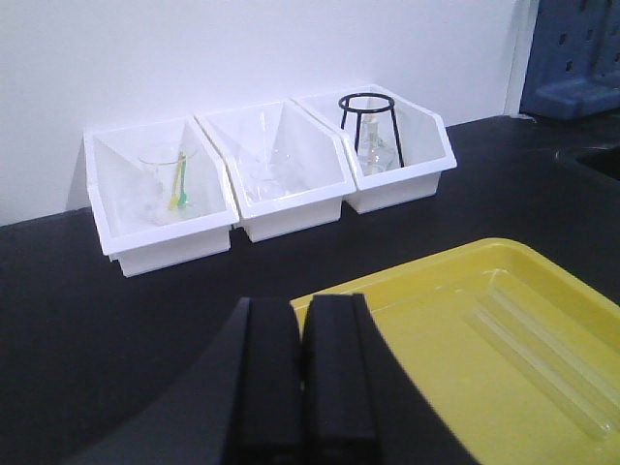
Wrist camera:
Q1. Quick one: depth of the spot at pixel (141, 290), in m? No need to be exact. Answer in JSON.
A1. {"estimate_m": 0.55}

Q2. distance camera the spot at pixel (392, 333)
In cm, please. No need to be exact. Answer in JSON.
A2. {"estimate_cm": 48}

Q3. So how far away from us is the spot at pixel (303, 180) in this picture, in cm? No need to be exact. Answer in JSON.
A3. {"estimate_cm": 74}

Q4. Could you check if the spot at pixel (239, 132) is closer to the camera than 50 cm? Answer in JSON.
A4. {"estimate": false}

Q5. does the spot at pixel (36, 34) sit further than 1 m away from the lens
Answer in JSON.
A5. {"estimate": false}

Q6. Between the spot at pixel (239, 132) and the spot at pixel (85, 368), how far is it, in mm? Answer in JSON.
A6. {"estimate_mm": 420}

